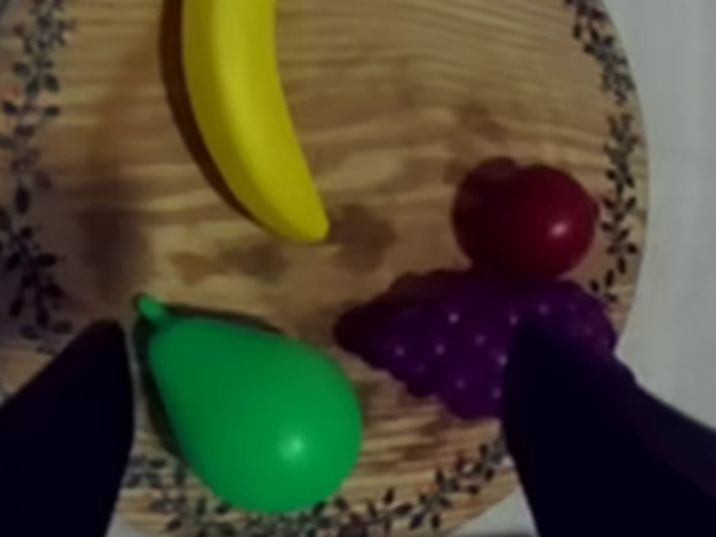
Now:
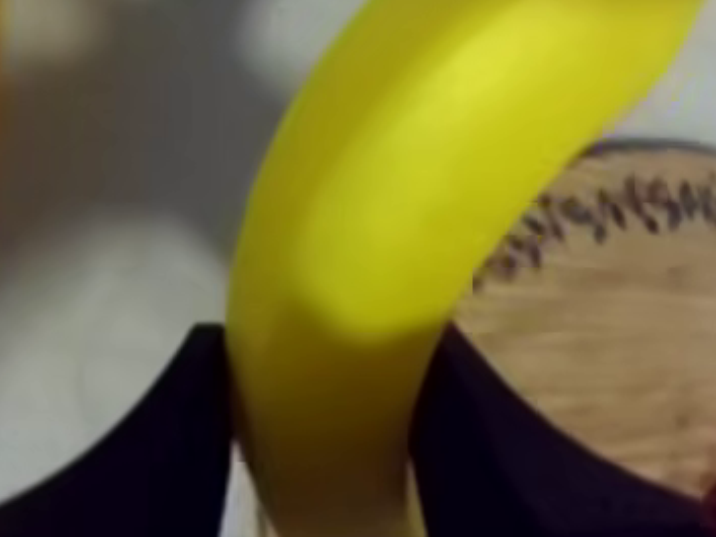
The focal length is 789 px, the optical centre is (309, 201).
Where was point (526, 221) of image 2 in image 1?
out of view
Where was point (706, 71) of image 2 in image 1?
out of view
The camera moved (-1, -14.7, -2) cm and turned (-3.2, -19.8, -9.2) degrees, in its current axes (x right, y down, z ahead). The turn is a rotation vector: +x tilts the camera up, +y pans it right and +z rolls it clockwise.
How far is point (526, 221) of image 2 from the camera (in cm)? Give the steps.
In image 1: out of view, so can't triangulate
Depth ≈ 29.5 cm
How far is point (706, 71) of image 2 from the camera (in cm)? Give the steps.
In image 1: out of view, so can't triangulate
Depth ≈ 30.3 cm
